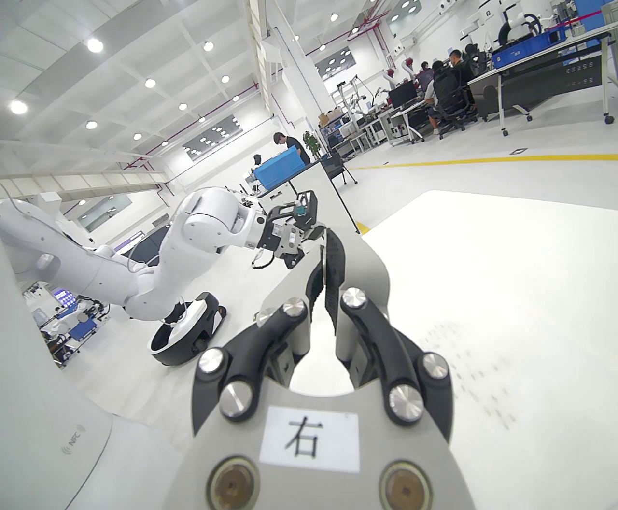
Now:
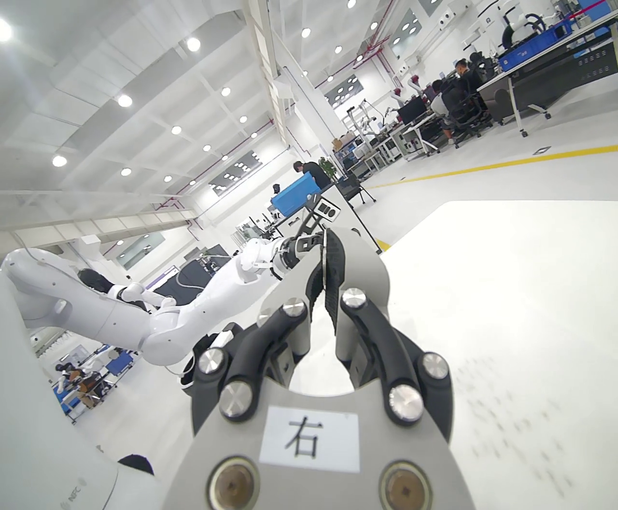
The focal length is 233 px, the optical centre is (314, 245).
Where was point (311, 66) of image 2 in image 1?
[303, 31]
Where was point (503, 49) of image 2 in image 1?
[498, 45]
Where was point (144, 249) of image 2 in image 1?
[108, 212]
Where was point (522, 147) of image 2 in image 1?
[501, 145]
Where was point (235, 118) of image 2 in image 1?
[217, 77]
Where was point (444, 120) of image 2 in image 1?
[433, 108]
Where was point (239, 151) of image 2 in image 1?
[218, 115]
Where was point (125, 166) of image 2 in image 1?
[91, 119]
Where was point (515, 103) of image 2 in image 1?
[501, 101]
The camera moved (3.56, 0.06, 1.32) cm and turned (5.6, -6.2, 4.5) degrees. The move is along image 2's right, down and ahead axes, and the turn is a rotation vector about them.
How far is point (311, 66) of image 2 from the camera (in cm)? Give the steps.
Same point in image 1: (303, 31)
Lens distortion: too large to triangulate
Depth ~ 520.9 cm
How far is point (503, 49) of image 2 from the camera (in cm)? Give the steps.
Same point in image 1: (498, 45)
Lens distortion: too large to triangulate
Depth ~ 272.7 cm
